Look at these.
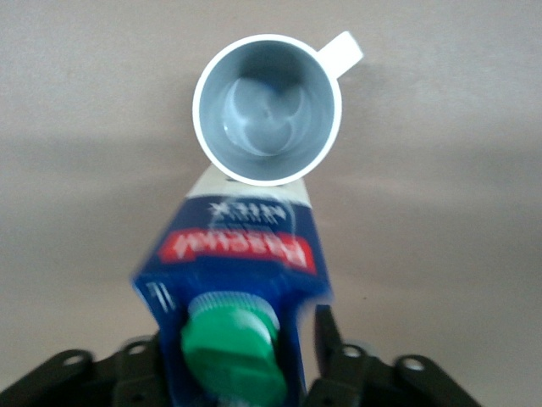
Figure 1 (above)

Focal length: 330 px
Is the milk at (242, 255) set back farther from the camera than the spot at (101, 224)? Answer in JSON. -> {"estimate": false}
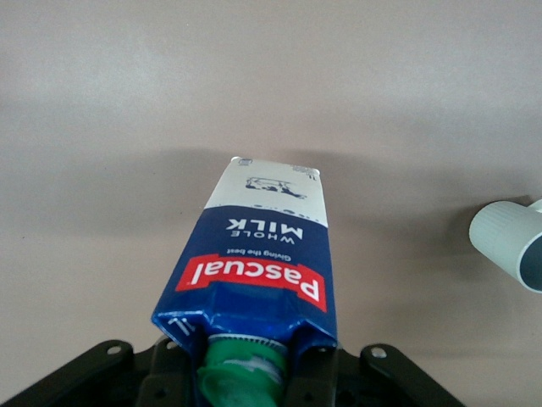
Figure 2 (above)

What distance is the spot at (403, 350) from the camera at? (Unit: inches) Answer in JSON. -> {"estimate_in": 19.6}
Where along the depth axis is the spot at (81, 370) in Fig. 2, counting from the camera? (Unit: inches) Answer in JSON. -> {"estimate_in": 3.8}
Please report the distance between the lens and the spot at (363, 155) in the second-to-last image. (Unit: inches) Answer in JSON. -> {"estimate_in": 10.9}
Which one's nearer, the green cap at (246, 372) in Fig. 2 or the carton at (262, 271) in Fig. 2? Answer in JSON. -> {"estimate": "green cap"}
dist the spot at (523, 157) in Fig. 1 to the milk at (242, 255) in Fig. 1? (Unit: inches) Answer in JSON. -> {"estimate_in": 11.1}
